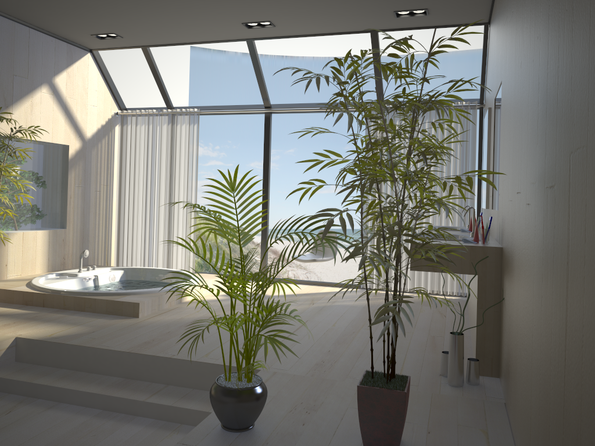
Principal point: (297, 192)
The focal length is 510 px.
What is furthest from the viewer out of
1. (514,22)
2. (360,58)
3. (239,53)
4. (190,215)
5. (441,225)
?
(239,53)

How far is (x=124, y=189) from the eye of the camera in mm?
6765

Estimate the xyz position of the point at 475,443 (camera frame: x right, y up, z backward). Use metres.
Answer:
(0.76, -1.08, -2.21)

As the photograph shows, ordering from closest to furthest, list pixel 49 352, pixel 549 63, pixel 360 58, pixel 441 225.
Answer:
1. pixel 549 63
2. pixel 360 58
3. pixel 49 352
4. pixel 441 225

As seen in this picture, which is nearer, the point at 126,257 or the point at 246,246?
the point at 126,257

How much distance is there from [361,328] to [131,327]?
5.85ft

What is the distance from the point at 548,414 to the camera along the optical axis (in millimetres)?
1498

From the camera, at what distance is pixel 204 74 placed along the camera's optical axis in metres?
15.8

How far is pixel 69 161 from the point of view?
19.6 ft

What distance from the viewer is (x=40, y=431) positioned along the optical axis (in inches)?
109

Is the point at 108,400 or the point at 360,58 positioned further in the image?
the point at 108,400

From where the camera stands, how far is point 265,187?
626cm

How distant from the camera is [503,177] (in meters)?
3.10

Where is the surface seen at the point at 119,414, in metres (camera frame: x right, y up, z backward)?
(-1.04, -1.30, -3.01)

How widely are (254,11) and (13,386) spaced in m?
3.59

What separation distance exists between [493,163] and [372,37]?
80.2 inches

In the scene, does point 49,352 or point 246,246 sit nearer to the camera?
point 49,352

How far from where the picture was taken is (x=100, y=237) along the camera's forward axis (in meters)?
6.53

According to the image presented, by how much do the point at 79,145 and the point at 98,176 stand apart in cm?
51

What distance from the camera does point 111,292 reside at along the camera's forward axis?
449 cm

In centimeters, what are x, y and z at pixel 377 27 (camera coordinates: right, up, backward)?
(81, 165, -515)

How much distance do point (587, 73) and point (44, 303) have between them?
15.1 feet

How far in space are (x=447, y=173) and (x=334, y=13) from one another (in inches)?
82.3
